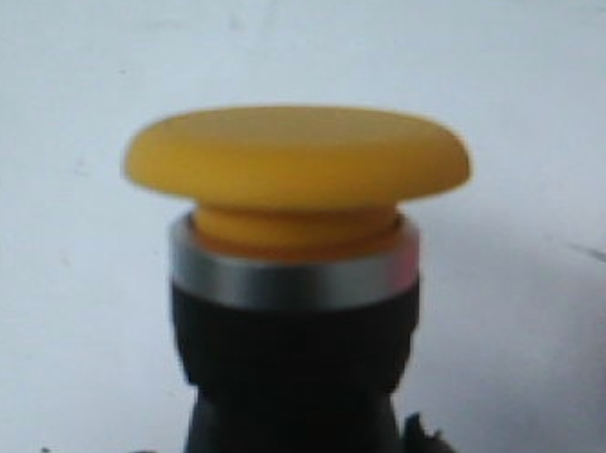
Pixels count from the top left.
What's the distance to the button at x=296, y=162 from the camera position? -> The camera is 88 millimetres from the button at x=296, y=162.
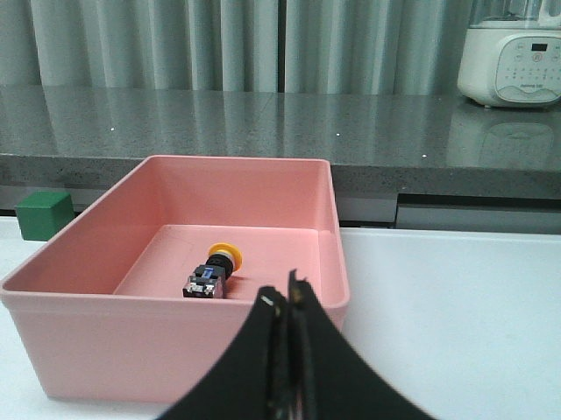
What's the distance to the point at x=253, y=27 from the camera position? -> The camera is 1128 millimetres from the point at x=253, y=27.
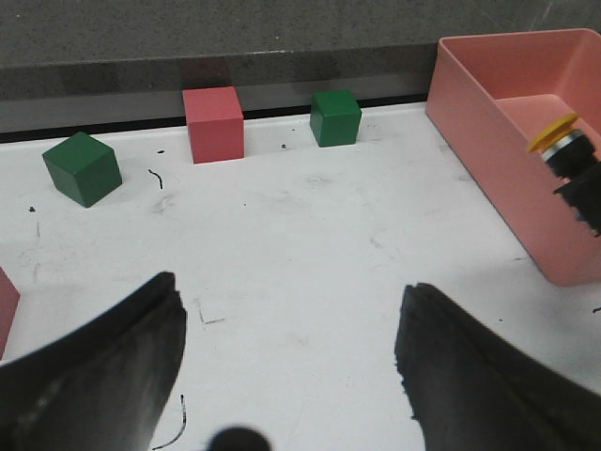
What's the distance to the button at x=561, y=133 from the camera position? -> The camera is 306 millimetres from the button at x=561, y=133.
